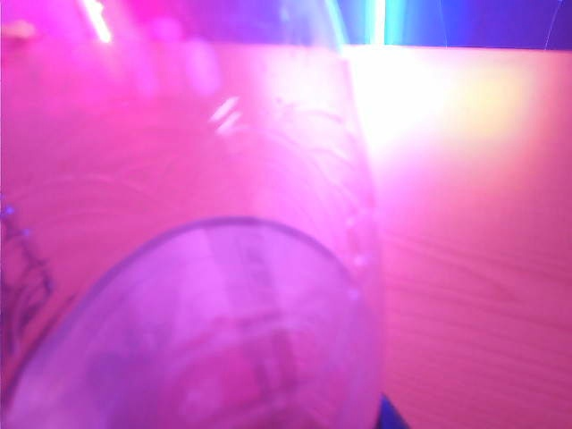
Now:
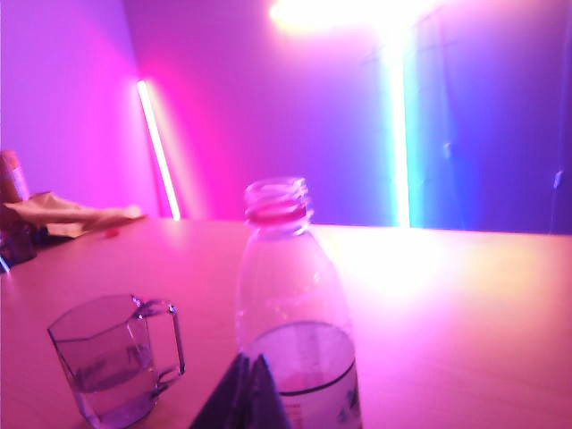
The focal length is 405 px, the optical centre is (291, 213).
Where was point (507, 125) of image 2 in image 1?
out of view
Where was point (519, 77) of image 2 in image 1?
out of view
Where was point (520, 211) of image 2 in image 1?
[515, 22]
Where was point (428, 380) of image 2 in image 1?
[451, 289]
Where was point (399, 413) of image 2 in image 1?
[410, 353]
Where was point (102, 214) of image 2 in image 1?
out of view
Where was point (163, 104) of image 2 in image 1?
out of view
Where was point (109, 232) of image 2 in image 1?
out of view
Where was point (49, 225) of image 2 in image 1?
out of view
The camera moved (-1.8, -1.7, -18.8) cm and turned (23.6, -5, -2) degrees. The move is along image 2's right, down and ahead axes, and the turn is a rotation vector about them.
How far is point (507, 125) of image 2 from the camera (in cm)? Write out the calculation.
Same point in image 1: out of view, so can't triangulate
Depth by eye ≈ 165.1 cm
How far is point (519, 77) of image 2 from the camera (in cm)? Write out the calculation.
Same point in image 1: out of view, so can't triangulate
Depth by eye ≈ 158.2 cm
